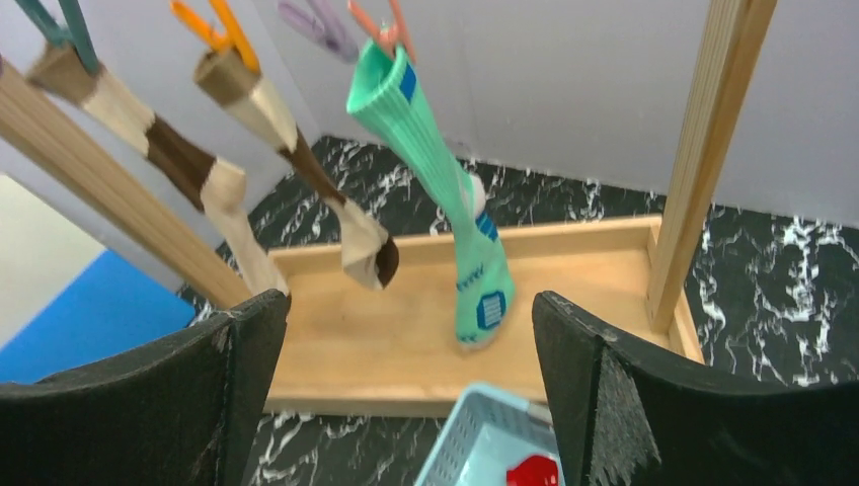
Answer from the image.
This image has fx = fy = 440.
<question>Tell me the move, in the camera's own directions (left/right, up/down, forward/back), that brings the orange clip at <389, 35> to where the purple clip at <320, 27> is. Roughly is fine.</question>
<answer>Left: 0.04 m, then up: 0.00 m, then back: 0.01 m.</answer>
<question>Direction in the image for moving the teal sock to the purple clip at <320, 27>? Answer up or down.</question>
<answer>Up.</answer>
<question>Is the claw left of the teal sock?</question>
<answer>No.</answer>
